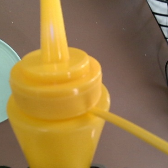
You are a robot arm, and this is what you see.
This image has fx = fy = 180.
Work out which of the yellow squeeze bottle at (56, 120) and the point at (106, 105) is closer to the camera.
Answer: The yellow squeeze bottle at (56, 120)
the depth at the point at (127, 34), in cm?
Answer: 45.2 cm
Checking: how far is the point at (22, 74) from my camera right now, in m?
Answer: 0.086 m
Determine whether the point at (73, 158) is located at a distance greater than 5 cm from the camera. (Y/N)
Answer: Y
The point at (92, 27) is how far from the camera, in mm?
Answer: 421 mm
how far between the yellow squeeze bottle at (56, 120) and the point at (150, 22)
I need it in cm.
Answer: 45.6 cm
